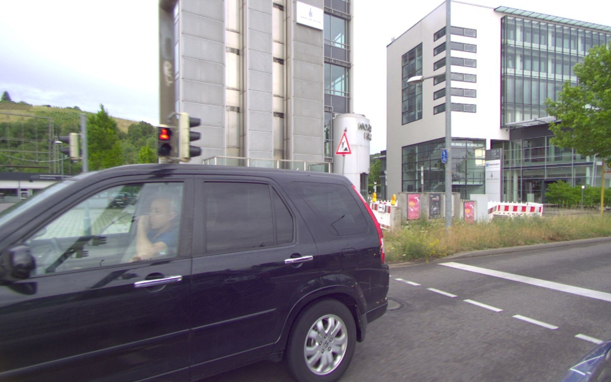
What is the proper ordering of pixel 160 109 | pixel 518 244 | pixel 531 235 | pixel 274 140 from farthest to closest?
1. pixel 274 140
2. pixel 531 235
3. pixel 518 244
4. pixel 160 109

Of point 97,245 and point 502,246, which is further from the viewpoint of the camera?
point 502,246

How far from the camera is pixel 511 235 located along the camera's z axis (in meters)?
10.5

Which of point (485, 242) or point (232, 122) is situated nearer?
point (485, 242)

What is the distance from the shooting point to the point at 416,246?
8241mm

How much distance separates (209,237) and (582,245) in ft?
39.0

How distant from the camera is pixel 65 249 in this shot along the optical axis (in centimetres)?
301

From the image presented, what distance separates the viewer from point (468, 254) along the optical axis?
8.72 meters

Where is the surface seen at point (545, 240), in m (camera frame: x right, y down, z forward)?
(7.30, 1.45, 10.82)

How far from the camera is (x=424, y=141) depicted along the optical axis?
149ft

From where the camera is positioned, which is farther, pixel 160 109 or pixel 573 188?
pixel 573 188

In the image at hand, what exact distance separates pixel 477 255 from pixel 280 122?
16718 millimetres

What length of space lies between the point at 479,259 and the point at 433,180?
45.7m

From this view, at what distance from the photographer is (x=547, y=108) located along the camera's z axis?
1822cm

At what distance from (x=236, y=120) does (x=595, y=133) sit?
18.4 metres

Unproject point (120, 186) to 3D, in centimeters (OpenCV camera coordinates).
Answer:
(-107, -3, 201)

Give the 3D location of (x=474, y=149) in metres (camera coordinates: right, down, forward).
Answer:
(21.30, -5.00, 44.78)

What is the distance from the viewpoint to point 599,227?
13.1 meters

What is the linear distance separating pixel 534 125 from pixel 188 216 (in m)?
48.6

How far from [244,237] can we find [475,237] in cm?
801

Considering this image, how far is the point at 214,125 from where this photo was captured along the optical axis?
63.9 feet

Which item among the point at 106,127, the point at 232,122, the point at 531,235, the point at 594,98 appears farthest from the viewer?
the point at 106,127

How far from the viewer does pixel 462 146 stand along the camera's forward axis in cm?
4185
